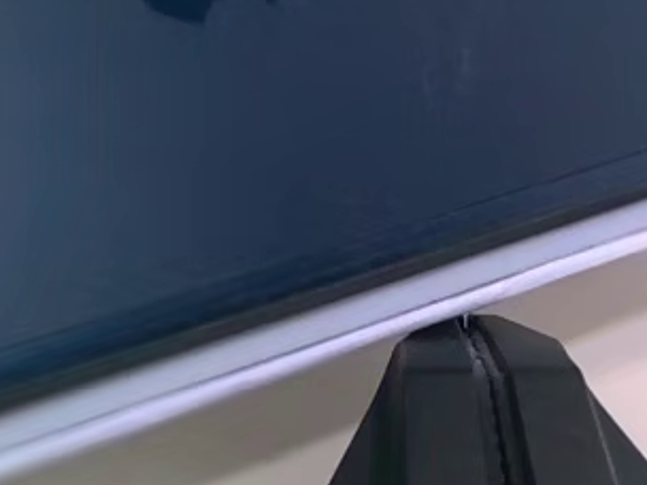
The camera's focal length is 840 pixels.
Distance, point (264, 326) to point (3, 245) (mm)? 26 mm
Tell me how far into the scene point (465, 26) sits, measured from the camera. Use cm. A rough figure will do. 10 cm
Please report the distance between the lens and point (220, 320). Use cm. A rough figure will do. 8 cm
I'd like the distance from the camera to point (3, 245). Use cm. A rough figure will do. 8 cm
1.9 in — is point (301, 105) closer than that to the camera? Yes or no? no
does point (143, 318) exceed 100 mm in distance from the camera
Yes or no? no
